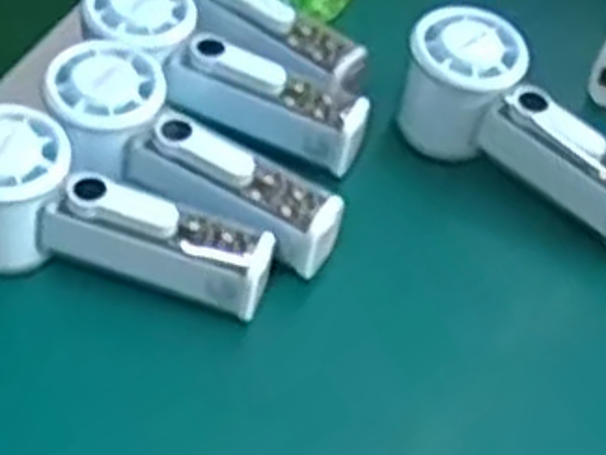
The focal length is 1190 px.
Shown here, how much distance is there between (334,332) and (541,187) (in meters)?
0.13

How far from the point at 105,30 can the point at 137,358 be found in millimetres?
164

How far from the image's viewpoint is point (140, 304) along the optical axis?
53.6cm

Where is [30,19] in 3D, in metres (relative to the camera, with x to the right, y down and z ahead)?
(-0.164, -0.125, 0.704)

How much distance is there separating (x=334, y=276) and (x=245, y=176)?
0.211 feet

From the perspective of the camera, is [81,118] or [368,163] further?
[368,163]

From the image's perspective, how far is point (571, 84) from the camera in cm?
67.3

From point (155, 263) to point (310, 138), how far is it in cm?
10.9

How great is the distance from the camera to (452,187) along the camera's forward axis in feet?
1.99

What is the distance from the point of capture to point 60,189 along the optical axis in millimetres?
518

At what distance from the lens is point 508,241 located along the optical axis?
58.9 cm

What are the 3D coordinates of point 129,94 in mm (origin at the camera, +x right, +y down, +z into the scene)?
(-81, -62, 547)

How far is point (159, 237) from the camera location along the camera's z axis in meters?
0.52

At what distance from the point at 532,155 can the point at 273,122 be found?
0.13m

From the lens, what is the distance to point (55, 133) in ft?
1.73

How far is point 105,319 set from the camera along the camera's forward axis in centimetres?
53.4

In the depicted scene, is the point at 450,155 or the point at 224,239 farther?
the point at 450,155

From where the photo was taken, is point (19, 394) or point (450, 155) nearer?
point (19, 394)

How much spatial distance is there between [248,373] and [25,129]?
14.7cm

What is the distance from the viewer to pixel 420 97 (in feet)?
1.96

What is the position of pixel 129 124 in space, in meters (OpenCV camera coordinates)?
(-0.081, -0.048, 0.549)
